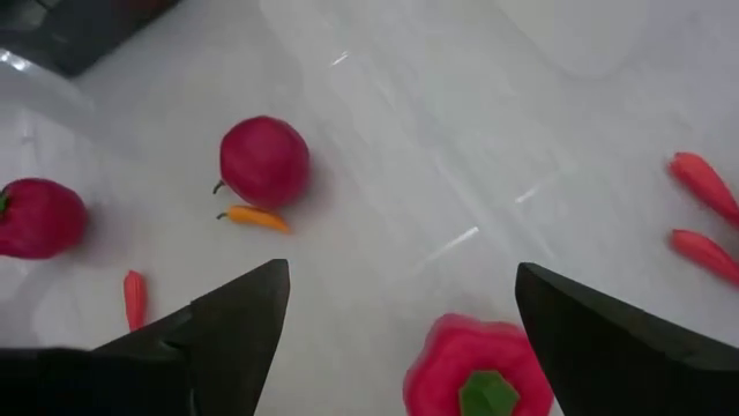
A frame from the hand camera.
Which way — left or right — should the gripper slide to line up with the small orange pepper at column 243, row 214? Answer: left
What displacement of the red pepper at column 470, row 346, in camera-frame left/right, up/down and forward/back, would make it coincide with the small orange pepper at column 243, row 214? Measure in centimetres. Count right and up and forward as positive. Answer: (-15, 6, 11)
